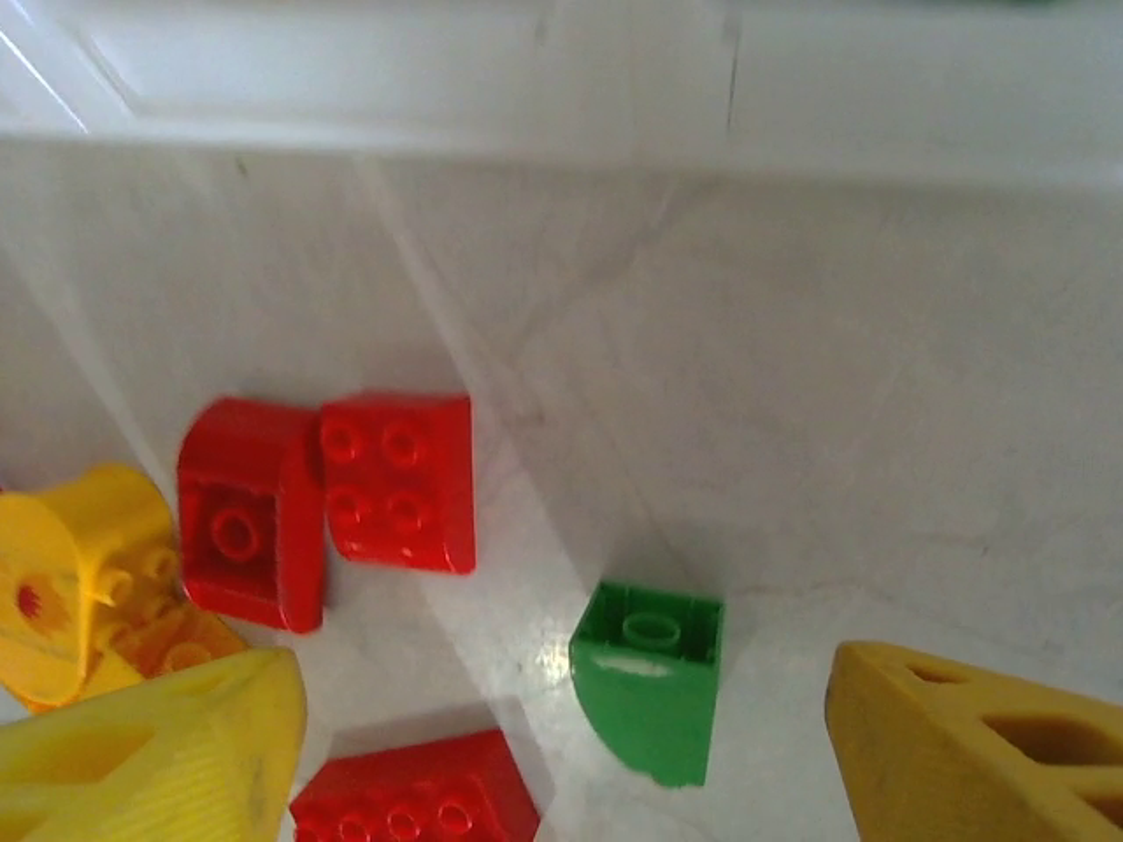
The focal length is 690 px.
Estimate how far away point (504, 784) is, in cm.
18.5
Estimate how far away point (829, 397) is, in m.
0.151
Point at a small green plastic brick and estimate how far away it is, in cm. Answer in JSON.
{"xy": [644, 648], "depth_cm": 14.9}
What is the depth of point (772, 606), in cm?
16.5
